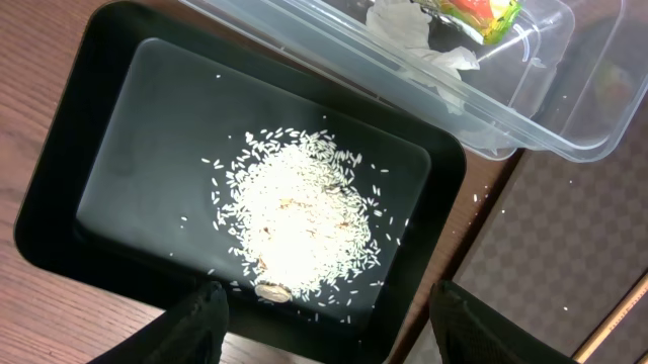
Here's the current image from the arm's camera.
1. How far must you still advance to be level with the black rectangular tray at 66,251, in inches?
4.7 in
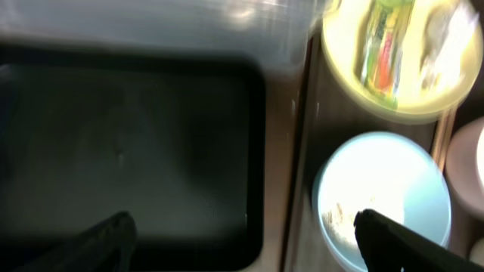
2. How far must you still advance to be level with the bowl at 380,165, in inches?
5.4 in
